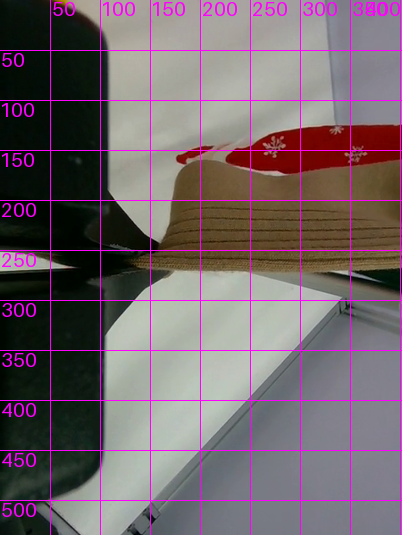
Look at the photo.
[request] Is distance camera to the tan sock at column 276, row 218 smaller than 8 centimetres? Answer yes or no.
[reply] No.
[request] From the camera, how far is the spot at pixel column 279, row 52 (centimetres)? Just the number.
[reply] 47.6
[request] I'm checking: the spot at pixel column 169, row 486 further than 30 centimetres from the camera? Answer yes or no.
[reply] Yes.
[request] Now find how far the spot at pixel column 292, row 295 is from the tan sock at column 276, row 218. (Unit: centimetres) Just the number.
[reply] 54.7
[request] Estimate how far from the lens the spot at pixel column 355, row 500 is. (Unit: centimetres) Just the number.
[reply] 52.5
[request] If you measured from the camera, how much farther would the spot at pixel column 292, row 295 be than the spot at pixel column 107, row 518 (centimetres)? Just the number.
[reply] 17.9
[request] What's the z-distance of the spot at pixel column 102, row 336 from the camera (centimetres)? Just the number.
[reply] 3.4
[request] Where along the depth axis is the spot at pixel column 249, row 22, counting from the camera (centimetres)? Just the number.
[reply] 43.0
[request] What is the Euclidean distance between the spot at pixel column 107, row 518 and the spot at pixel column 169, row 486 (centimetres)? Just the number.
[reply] 12.4
